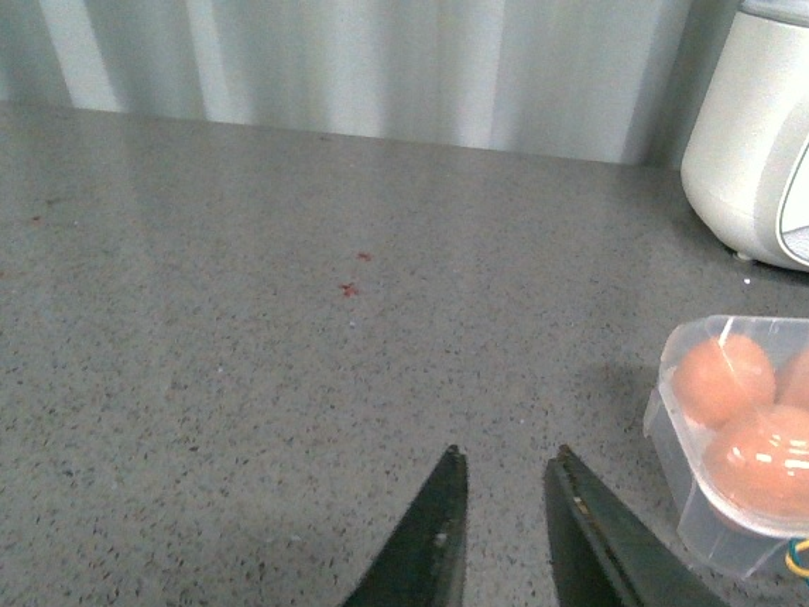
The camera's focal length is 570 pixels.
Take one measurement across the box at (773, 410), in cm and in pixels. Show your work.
Actual span ~ 10.5 cm
Opposite edges: (773, 318), (773, 571)
Span in the image = 571 - 318 = 253 px
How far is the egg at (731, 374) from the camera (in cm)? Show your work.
Actual span ~ 4.0 cm
Opposite edges: (678, 398), (768, 358)
Span in the image = sqrt((768 - 678)**2 + (398 - 358)**2) = 98 px
Depth = focal length * actual span / span in the image = 570 * 4.0 / 98 = 23.3 cm
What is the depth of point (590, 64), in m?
0.593
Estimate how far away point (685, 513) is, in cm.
22.2
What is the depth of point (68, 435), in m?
0.248
